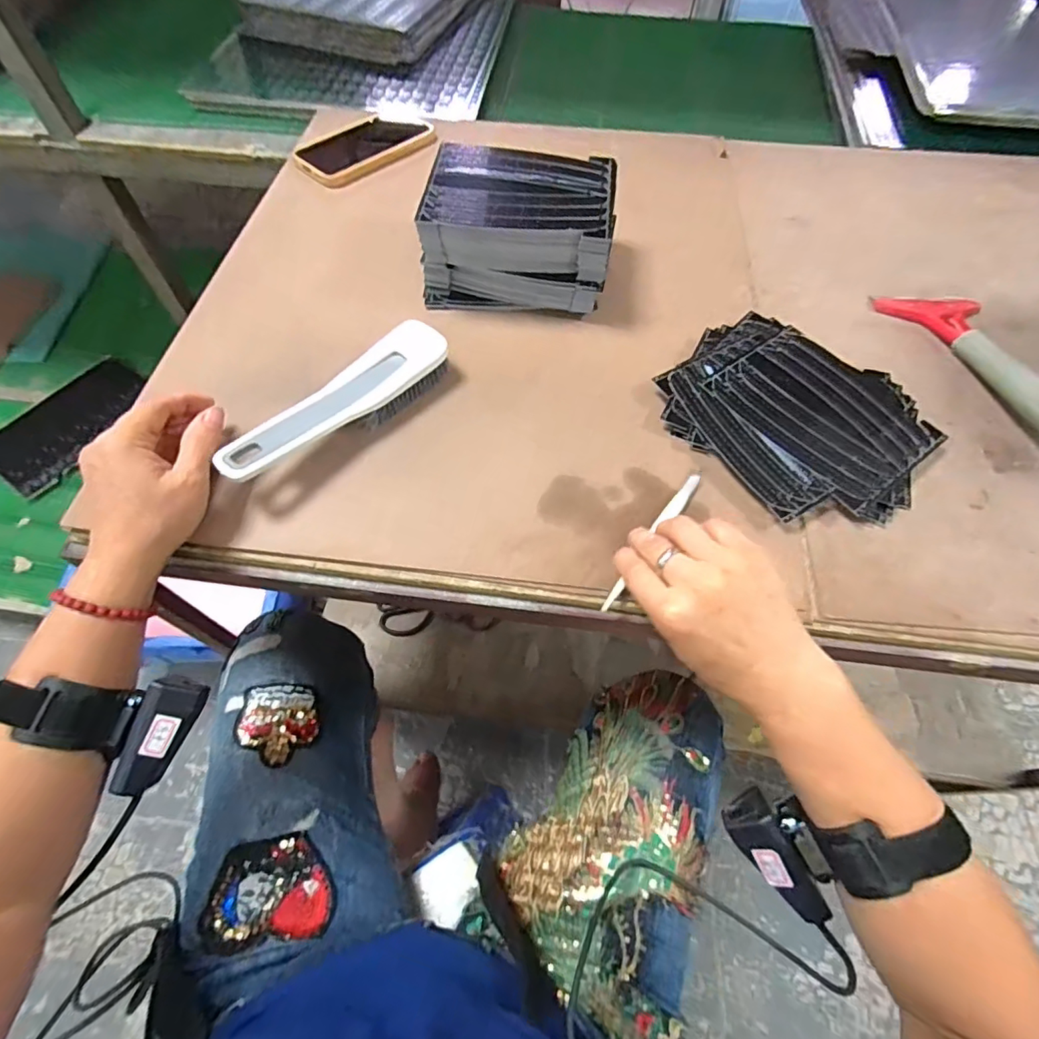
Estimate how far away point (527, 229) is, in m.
0.44
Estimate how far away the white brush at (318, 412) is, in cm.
40.7
